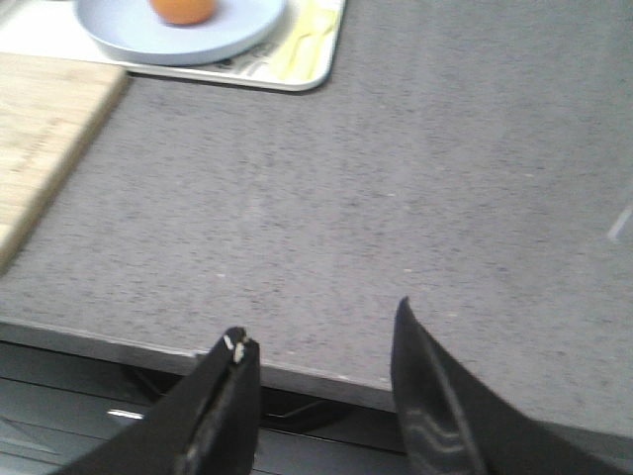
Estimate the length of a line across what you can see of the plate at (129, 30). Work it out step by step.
Real size ≈ 18.9 cm
Edge pixels: (88, 32), (270, 32)
Apparent size = 270 - 88 = 182 px
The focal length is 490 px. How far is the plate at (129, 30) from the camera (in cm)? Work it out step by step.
Depth = focal length · real size / apparent size = 490 · 18.9 / 182 = 50.9 cm
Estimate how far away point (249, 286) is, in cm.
34.3
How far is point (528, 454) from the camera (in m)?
0.06
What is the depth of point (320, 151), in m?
0.43
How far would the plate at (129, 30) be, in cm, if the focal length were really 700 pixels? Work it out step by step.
Depth = focal length · real size / apparent size = 700 · 18.9 / 182 = 72.7 cm
